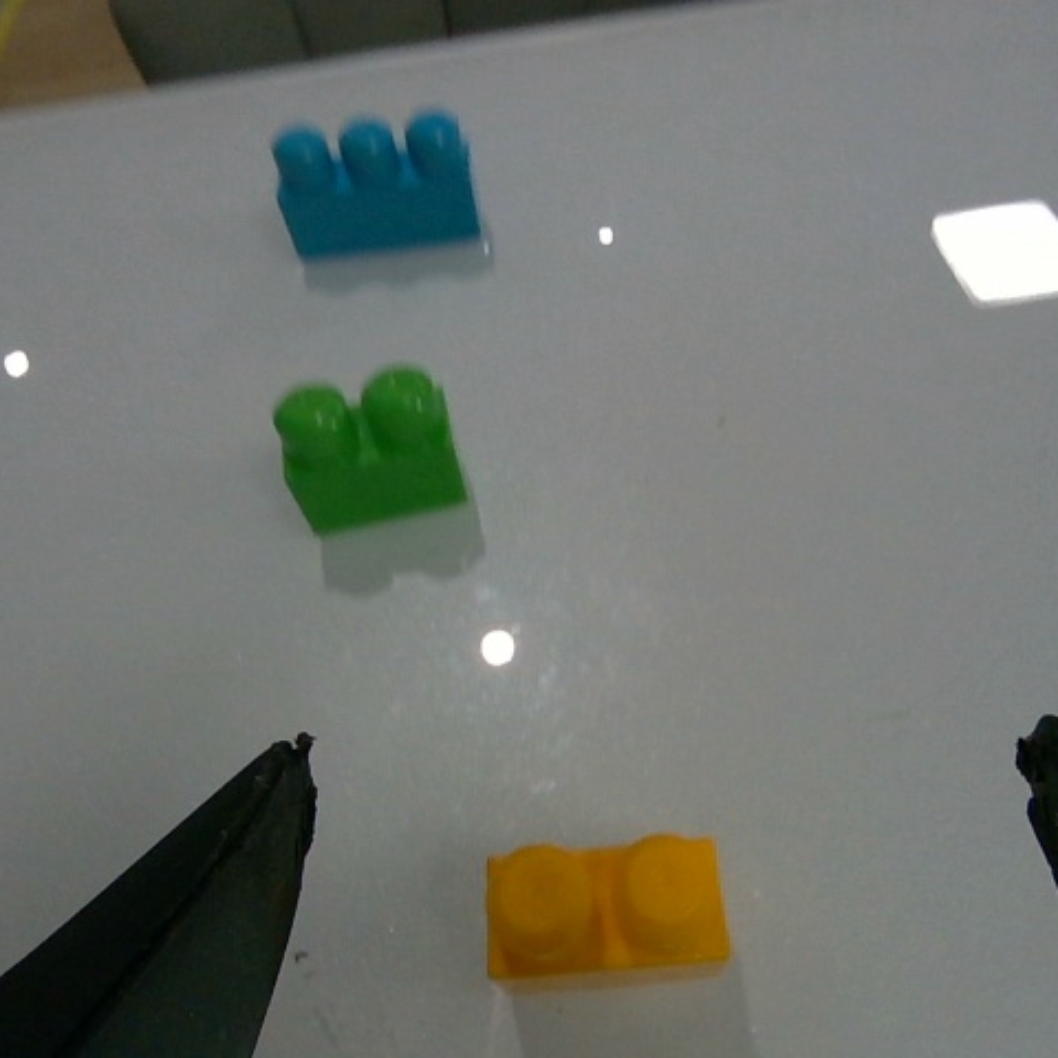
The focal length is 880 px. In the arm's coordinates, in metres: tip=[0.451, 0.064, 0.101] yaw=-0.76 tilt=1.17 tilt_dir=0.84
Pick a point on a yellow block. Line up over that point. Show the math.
Yellow block: at (609, 904)
Where the gripper would land: (623, 981)
Offset right in the image ~ -0.003 m
Offset up in the image ~ 0.015 m
Image right, in the arm's axes = (cos(yaw), sin(yaw)) = (cos(-0.76), sin(-0.76)) = (0.725, -0.689)
Image up, in the arm's axes = (-sin(yaw), cos(yaw)) = (0.689, 0.725)
Move = offset right * image right + offset up * image up = -0.003 * (0.725, -0.689) + 0.015 * (0.689, 0.725) = (0.008, 0.013) m
Goal = tip + move = (0.451, 0.064) + (0.008, 0.013) = (0.459, 0.077) m
Distance to move = sqrt(0.008**2 + 0.013**2) = 0.015 m
Lined up to begin with (within 0.02 m)? 0.015 < 0.02, so yes
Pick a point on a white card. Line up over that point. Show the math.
White card: at (1010, 252)
Where the gripper would land: (623, 981)
Offset right in the image ~ 0.197 m
Offset up in the image ~ 0.324 m
Image right, in the arm's axes = (cos(yaw), sin(yaw)) = (cos(-0.76), sin(-0.76)) = (0.725, -0.689)
Image up, in the arm's axes = (-sin(yaw), cos(yaw)) = (0.689, 0.725)
Move = offset right * image right + offset up * image up = 0.197 * (0.725, -0.689) + 0.324 * (0.689, 0.725) = (0.366, 0.099) m
Goal = tip + move = (0.451, 0.064) + (0.366, 0.099) = (0.817, 0.163) m
Distance to move = sqrt(0.366**2 + 0.099**2) = 0.379 m
Lined up to begin with (within 0.02 m)? 0.379 >= 0.02, so no
